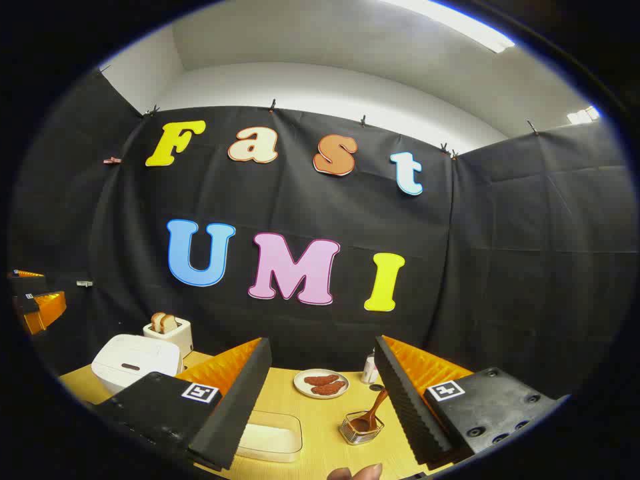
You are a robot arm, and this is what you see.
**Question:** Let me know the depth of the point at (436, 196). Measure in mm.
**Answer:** 1008mm.

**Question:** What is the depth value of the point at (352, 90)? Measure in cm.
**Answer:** 115.4cm.

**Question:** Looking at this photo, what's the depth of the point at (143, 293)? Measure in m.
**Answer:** 0.690m.

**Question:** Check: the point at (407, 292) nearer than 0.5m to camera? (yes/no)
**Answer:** No.

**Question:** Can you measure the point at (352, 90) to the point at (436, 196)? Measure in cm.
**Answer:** 103.7cm.

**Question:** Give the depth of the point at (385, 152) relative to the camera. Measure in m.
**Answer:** 0.989m.

